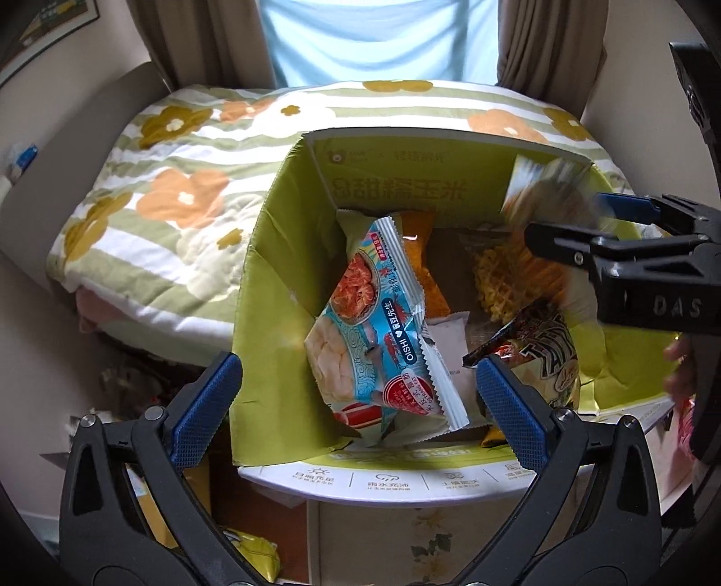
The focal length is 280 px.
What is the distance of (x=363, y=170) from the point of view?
9.59 inches

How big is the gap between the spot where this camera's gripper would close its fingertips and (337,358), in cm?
2.6

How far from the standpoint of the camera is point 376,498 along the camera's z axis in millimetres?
87

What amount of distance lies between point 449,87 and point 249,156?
775 millimetres

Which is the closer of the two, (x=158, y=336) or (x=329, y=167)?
(x=329, y=167)

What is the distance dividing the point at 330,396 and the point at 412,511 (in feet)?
0.465

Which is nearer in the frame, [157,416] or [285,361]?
[157,416]

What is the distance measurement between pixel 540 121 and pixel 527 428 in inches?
45.05

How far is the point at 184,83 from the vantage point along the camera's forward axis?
0.854 m

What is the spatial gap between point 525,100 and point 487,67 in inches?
11.90

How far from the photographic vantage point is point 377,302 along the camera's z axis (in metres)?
0.146

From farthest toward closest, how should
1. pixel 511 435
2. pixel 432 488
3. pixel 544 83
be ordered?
pixel 544 83
pixel 432 488
pixel 511 435

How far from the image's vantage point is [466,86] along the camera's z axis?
2.787 ft

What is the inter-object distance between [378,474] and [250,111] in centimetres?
111.6

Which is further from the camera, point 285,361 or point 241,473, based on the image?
point 285,361

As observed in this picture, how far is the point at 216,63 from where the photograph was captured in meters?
0.906

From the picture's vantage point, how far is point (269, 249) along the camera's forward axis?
17.4cm

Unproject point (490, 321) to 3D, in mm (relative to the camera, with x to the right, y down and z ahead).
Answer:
(122, 40, 240)

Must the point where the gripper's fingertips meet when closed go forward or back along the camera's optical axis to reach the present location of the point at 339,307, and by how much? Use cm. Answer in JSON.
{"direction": "forward", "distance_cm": 2.8}

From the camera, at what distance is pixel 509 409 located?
7.9cm

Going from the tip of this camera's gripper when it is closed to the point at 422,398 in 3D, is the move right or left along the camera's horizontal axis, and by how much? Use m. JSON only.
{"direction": "right", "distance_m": 0.029}

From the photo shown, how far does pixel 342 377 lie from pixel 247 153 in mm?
771

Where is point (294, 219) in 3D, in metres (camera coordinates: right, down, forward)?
(-0.052, -0.047, 0.213)

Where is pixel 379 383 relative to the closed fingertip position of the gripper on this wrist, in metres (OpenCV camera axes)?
(0.010, 0.017, 0.001)

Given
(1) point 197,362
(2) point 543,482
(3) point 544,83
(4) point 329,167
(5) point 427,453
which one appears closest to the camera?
(2) point 543,482

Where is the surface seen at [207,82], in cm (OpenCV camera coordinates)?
(-73.6, -94.3, 93.4)

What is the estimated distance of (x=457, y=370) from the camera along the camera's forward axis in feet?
0.629
